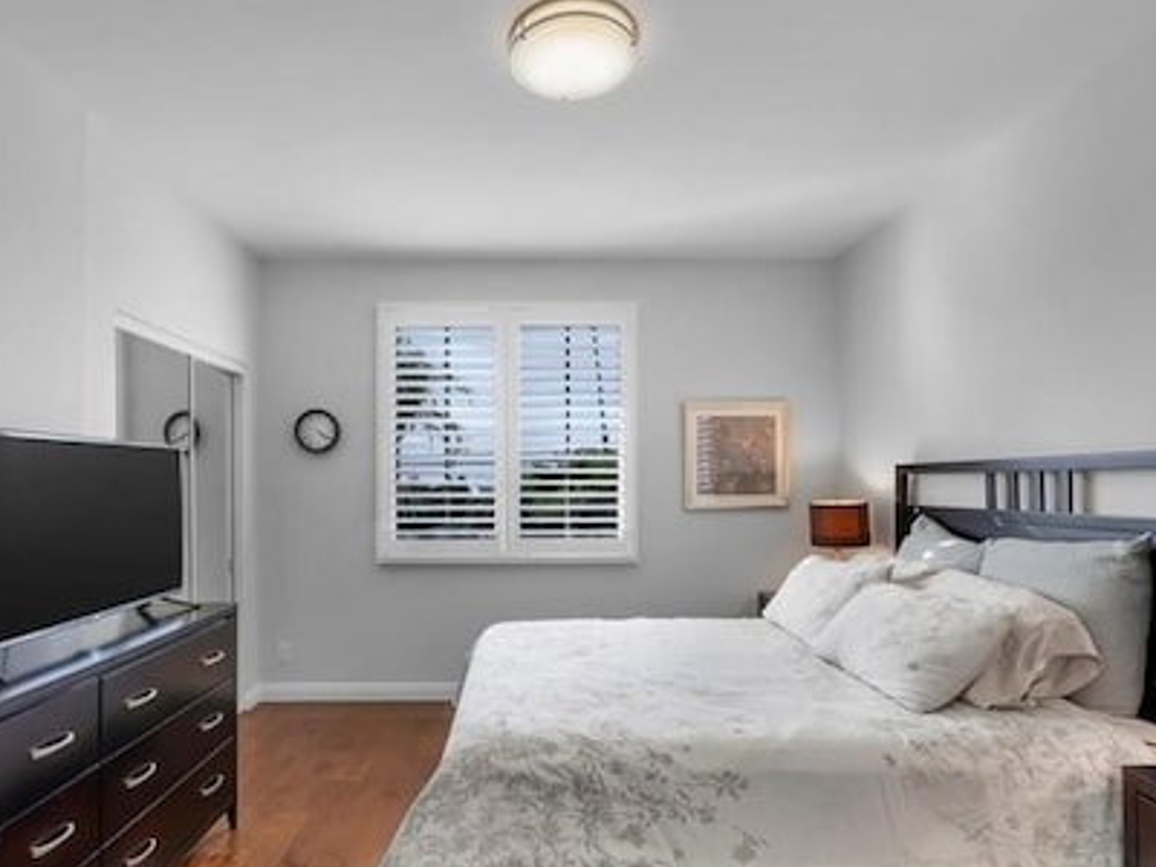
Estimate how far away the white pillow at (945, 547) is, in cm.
319.8
